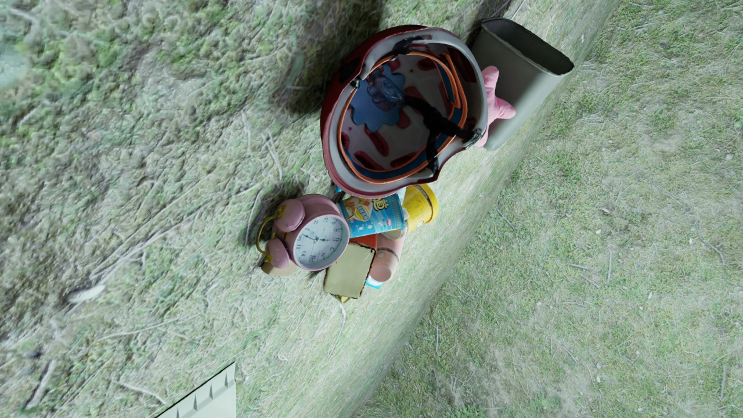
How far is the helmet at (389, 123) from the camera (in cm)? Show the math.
Opposite edges: (395, 26), (394, 192)
True span ≈ 22.8 cm
Span in pixels = √((395 − 394)² + (192 − 26)²) = 166 px
Focal length ≈ 530 px
Depth = focal length × true span / span in pixels = 530 × 22.8 / 166 = 72.8 cm
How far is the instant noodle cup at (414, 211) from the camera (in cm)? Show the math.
Opposite edges: (426, 183), (396, 239)
True span ≈ 14.4 cm
Span in pixels = √((426 − 396)² + (239 − 183)²) = 64 px
Depth = focal length × true span / span in pixels = 530 × 14.4 / 64 = 119.2 cm
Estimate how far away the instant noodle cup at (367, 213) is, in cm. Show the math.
Opposite edges: (341, 213), (401, 202)
True span ≈ 11.4 cm
Span in pixels = √((401 − 341)² + (213 − 202)²) = 61 px
Depth = focal length × true span / span in pixels = 530 × 11.4 / 61 = 99.0 cm
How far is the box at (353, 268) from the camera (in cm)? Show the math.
Opposite edges: (364, 236), (342, 303)
True span ≈ 14.5 cm
Span in pixels = √((364 − 342)² + (303 − 236)²) = 71 px
Depth = focal length × true span / span in pixels = 530 × 14.5 / 71 = 108.2 cm
